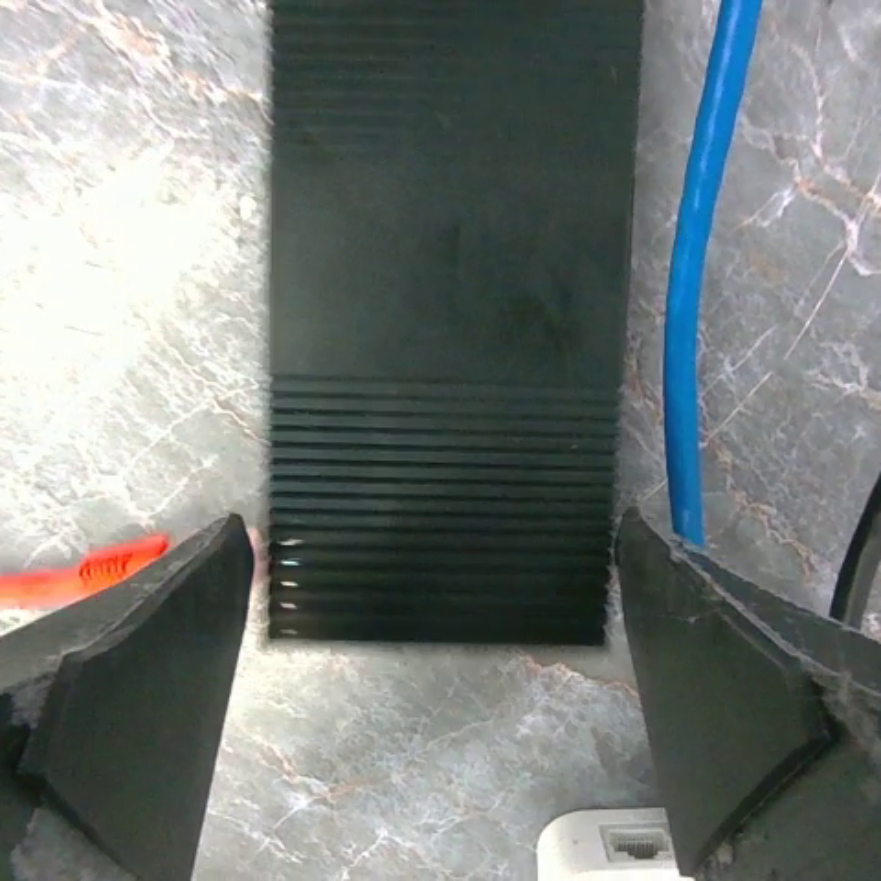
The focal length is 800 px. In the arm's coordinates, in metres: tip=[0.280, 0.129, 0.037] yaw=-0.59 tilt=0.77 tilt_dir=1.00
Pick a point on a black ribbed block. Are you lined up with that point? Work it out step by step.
Black ribbed block: at (454, 105)
Going straight down, the gripper lands at: (434, 529)
Error right in the picture ≈ 0.004 m
Error up in the picture ≈ 0.077 m
Picture right, in the arm's axes = (cos(yaw), sin(yaw)) = (cos(-0.59), sin(-0.59)) = (0.831, -0.556)
Picture up, in the arm's axes = (-sin(yaw), cos(yaw)) = (0.556, 0.831)
Move = error right × picture right + error up × picture up = 0.004 × (0.831, -0.556) + 0.077 × (0.556, 0.831) = (0.046, 0.062) m
Goal = tip + move = (0.280, 0.129) + (0.046, 0.062) = (0.326, 0.191) m
Distance to move = √(0.046² + 0.062²) = 0.077 m
Lined up (within 0.02 m)? 0.077 ≥ 0.02, so no
